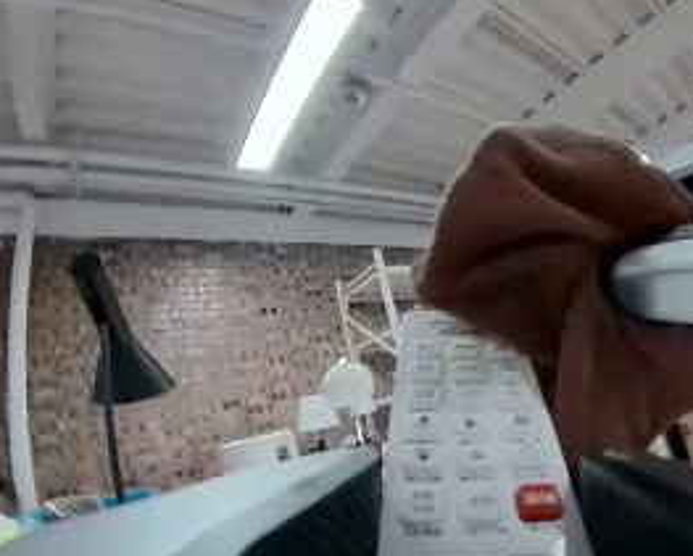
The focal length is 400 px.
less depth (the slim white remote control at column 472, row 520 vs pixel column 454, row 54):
the slim white remote control at column 472, row 520
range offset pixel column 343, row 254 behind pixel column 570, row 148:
11ft
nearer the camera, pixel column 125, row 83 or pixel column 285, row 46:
pixel column 285, row 46
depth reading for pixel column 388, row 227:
12ft
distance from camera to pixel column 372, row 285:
10ft
